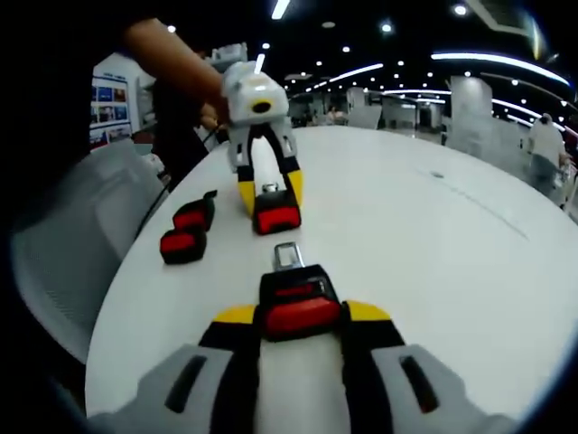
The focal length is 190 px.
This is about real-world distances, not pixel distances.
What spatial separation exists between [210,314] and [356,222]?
7.24 inches

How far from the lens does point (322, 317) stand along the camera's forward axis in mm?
102

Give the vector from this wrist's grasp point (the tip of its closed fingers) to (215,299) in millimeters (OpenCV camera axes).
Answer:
(-70, 3, 15)

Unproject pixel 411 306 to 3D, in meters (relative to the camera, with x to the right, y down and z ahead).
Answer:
(0.091, 0.066, 0.118)

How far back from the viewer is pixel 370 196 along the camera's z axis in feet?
0.917

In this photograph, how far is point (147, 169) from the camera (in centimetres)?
35.0

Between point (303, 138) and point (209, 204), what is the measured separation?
2.442 feet

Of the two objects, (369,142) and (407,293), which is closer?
(407,293)

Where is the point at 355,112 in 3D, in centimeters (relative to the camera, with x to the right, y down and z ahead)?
(54.8, -97.7, 144.7)

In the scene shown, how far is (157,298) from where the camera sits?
137mm

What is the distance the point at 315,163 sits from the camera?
0.458 m

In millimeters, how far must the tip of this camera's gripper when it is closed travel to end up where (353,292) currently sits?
46

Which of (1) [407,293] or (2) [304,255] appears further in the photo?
(2) [304,255]

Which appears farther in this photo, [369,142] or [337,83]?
[337,83]

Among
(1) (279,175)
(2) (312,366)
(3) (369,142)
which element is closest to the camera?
(2) (312,366)

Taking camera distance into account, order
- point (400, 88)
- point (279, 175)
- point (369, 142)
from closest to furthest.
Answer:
point (279, 175) → point (369, 142) → point (400, 88)

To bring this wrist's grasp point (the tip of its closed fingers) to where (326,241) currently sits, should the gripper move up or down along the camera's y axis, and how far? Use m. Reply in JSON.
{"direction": "up", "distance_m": 0.041}

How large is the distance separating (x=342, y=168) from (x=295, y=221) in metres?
0.255

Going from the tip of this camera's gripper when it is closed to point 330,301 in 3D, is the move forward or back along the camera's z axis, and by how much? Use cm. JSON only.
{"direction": "back", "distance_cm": 2.0}

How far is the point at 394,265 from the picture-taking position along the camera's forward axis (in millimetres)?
158

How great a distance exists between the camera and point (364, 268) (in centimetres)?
15.9

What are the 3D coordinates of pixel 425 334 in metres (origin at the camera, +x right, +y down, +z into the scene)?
(0.094, 0.081, 0.094)

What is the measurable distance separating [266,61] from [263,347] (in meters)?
5.145

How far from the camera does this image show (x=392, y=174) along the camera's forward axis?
1.171 ft

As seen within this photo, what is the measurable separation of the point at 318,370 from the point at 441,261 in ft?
0.513

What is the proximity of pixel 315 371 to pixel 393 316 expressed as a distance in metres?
0.069

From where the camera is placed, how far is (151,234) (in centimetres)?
23.6
